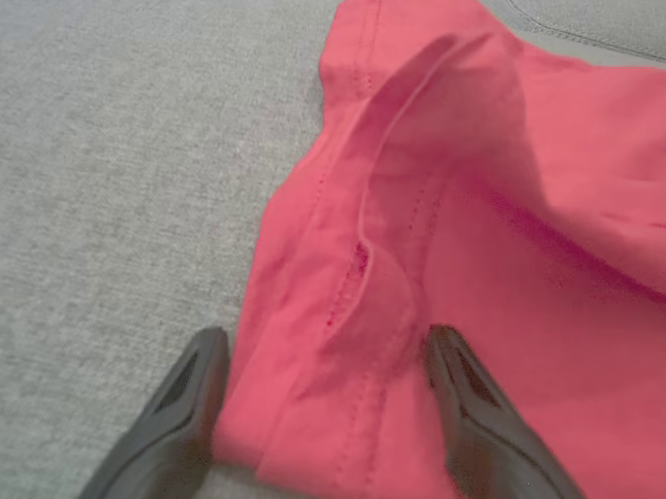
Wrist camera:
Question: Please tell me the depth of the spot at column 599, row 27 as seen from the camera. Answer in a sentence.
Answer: That's 46.7 cm.

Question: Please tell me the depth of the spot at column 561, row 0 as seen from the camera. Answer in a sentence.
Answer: That's 49.0 cm.

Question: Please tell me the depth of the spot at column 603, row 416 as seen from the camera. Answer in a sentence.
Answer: That's 9.6 cm.

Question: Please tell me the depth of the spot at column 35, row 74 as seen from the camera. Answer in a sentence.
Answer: That's 16.2 cm.

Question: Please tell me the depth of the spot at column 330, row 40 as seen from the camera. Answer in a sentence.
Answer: That's 18.3 cm.

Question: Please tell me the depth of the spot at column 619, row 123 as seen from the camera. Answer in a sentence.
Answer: That's 17.8 cm.

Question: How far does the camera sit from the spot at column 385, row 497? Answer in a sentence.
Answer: I'd say 8.1 cm.

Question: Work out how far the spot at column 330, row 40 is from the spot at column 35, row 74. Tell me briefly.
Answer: About 9.7 cm.

